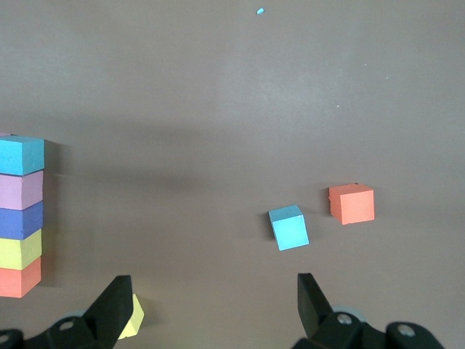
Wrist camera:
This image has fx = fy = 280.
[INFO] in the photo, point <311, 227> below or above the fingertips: Above
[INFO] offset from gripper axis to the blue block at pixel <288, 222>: Right by 114 mm, then down by 67 mm
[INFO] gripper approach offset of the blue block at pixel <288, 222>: 350 mm
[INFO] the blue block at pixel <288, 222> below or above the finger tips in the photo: Above
